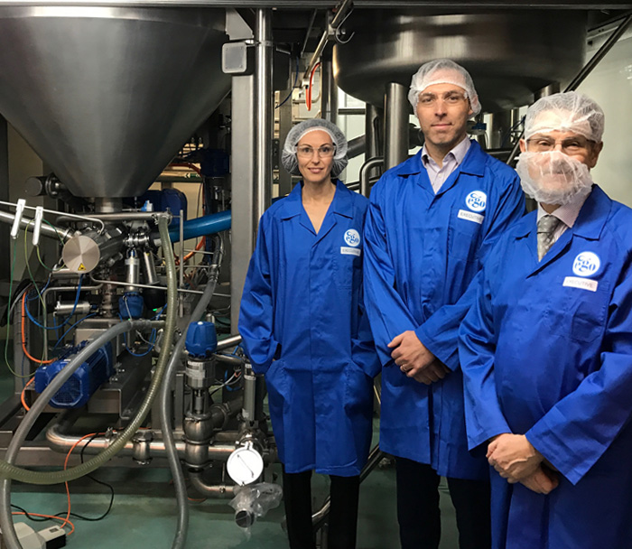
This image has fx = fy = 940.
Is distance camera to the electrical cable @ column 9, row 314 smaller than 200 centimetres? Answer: No.
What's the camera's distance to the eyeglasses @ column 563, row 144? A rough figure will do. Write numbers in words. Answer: Two hundred thirty-six centimetres.
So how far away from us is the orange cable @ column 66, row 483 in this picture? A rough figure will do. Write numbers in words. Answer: Three hundred fifty-four centimetres.
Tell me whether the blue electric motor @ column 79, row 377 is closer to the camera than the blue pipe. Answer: Yes.
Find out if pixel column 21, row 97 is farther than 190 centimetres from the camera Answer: Yes.
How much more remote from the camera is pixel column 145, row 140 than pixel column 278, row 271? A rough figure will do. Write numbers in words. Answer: Seventy-two centimetres.
